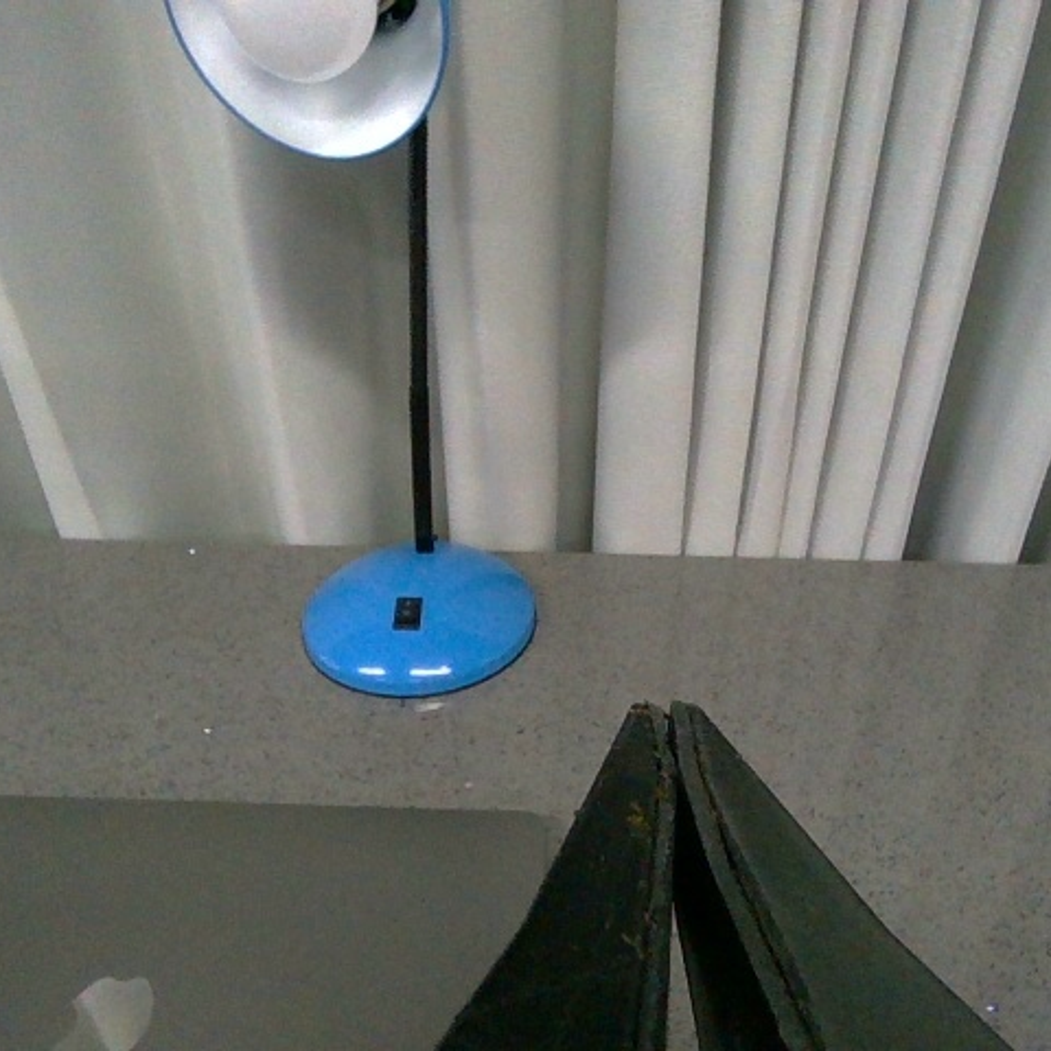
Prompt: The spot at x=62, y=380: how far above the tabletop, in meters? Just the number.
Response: 0.128

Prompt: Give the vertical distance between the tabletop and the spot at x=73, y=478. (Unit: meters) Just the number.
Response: 0.055

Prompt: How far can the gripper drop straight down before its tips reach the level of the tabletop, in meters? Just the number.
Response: 0.250

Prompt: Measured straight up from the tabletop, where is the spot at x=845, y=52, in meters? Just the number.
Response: 0.318

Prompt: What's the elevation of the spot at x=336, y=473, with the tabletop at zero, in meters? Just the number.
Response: 0.053

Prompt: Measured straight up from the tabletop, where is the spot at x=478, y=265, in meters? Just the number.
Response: 0.207

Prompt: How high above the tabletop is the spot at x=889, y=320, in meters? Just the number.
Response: 0.180

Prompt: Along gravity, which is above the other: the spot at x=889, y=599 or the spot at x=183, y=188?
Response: spot at x=183, y=188

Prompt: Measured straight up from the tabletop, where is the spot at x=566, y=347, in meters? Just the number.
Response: 0.146

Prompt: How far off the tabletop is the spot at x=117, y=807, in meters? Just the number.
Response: 0.000

